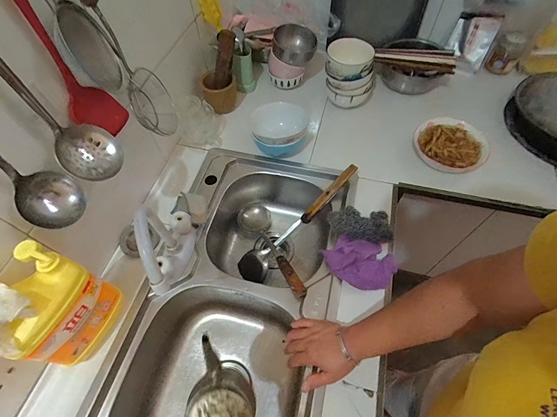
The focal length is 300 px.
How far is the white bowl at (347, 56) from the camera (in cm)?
79.4
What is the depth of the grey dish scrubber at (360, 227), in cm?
66.2
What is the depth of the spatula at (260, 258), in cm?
75.1
